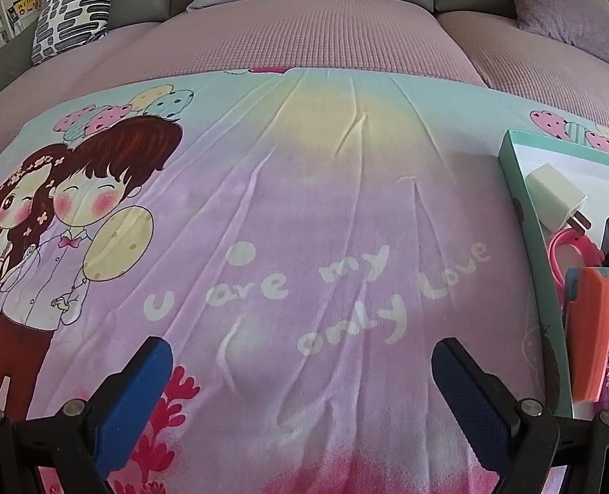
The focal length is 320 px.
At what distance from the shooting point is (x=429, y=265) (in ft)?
0.594

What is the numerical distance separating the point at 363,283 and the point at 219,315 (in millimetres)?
83

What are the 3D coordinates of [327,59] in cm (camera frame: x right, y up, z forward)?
(3.1, 24.8, 36.9)

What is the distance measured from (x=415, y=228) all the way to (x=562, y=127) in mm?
258

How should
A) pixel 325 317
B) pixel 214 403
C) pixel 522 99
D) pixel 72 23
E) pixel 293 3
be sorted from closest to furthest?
pixel 214 403
pixel 325 317
pixel 522 99
pixel 293 3
pixel 72 23

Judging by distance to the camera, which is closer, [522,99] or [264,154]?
[264,154]

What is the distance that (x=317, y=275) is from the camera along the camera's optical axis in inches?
7.26

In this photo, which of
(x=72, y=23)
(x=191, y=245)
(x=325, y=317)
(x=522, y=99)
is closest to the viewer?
(x=325, y=317)

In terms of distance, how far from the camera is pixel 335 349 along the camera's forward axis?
0.160m

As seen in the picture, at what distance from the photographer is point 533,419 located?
58mm

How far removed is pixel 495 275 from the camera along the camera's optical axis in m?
0.173

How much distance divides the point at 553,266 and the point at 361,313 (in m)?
0.127

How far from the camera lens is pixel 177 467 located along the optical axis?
4.84 inches

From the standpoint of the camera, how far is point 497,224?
193 mm

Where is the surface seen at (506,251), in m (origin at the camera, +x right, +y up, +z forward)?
(0.132, -0.002, 0.181)

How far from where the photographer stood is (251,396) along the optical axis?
0.479ft

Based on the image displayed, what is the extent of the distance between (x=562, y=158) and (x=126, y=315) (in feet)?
1.183

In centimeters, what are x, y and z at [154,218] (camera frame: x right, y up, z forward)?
(-10.9, 2.1, 21.6)

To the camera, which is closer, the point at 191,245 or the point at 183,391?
the point at 183,391

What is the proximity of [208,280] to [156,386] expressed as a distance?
9.8 cm

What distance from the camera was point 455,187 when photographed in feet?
0.701

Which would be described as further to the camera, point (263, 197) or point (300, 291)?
point (263, 197)

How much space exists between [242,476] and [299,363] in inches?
2.60
